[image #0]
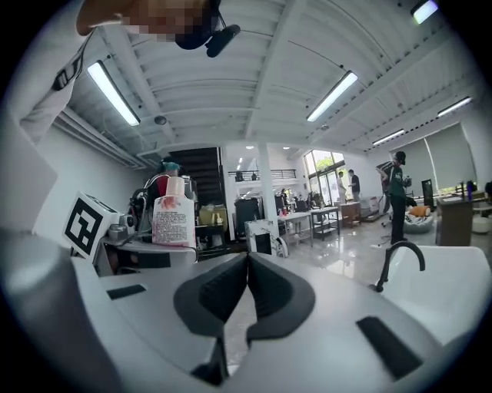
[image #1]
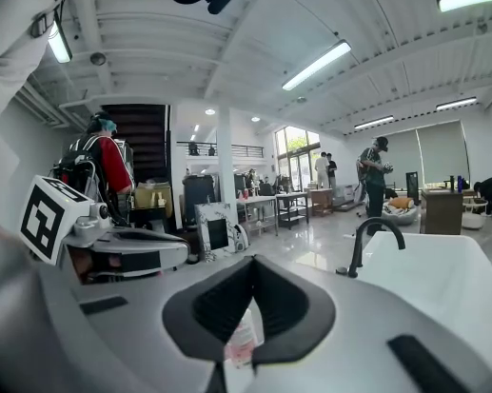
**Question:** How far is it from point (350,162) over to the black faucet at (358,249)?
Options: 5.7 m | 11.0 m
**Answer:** 5.7 m

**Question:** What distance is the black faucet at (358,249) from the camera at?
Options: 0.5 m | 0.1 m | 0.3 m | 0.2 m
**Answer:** 0.5 m

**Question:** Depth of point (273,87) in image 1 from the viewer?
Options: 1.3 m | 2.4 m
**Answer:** 2.4 m

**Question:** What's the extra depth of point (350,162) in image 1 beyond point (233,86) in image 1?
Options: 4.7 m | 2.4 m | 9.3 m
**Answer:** 2.4 m

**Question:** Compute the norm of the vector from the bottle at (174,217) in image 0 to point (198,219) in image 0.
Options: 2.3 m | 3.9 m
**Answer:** 2.3 m

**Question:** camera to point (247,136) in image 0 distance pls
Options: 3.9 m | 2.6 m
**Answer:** 2.6 m

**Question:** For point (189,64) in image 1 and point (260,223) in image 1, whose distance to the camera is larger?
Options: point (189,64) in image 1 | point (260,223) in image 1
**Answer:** point (260,223) in image 1

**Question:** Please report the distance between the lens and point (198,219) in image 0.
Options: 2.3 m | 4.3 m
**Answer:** 2.3 m

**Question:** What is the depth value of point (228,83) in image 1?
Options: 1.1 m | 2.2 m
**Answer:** 2.2 m

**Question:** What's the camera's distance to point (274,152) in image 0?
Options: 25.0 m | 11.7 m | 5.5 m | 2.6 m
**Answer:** 5.5 m

